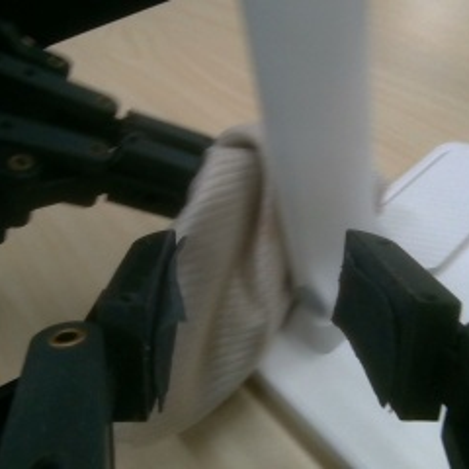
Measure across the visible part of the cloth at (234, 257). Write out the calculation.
Physical span ≈ 9.4 cm
Edges: (186, 427), (262, 160)
Apparent span = √((262 − 186)² + (427 − 160)²) = 278 px
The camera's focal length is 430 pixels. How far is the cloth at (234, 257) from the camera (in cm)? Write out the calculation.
Distance from the camera = focal length × physical span ÷ apparent span = 430 × 9.4 ÷ 278 = 14.5 cm
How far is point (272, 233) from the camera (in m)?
0.14
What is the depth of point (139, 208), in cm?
13.8
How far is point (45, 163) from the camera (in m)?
0.12
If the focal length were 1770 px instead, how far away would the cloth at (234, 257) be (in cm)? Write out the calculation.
Distance from the camera = focal length × physical span ÷ apparent span = 1770 × 9.4 ÷ 278 = 59.8 cm
